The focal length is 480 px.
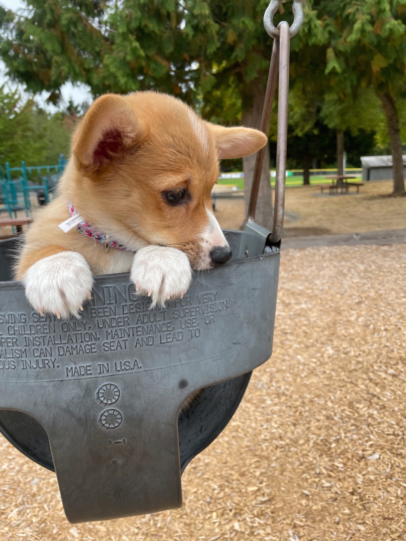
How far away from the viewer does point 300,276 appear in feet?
20.8

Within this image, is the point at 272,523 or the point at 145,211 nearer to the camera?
the point at 145,211

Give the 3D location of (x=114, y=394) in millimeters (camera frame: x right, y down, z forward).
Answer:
(-207, 290, 1131)

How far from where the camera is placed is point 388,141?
2759 centimetres

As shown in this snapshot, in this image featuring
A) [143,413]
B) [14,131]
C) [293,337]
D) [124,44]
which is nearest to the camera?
[143,413]

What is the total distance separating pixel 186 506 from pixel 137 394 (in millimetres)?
1785

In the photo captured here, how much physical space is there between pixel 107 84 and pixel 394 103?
1057 centimetres

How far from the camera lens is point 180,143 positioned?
1.51 metres

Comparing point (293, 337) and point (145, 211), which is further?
point (293, 337)

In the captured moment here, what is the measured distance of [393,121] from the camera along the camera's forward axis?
48.0ft

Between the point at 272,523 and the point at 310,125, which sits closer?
the point at 272,523

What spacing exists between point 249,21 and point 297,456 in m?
5.13

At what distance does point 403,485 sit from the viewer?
2.65 meters

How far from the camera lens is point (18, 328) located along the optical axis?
3.62ft

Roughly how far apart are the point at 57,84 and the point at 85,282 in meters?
7.07

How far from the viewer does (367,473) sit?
275cm

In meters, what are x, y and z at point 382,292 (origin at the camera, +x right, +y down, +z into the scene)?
(2.08, 0.25, 5.58)

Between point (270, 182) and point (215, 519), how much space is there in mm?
7085

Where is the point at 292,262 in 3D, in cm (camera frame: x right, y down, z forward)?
(130, -12, 704)

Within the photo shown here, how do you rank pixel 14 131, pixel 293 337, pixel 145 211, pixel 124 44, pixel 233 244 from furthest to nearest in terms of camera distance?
1. pixel 14 131
2. pixel 124 44
3. pixel 293 337
4. pixel 233 244
5. pixel 145 211

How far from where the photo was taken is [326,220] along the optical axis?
1148 cm

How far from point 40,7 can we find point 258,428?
6165 millimetres

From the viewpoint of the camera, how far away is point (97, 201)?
4.85 ft
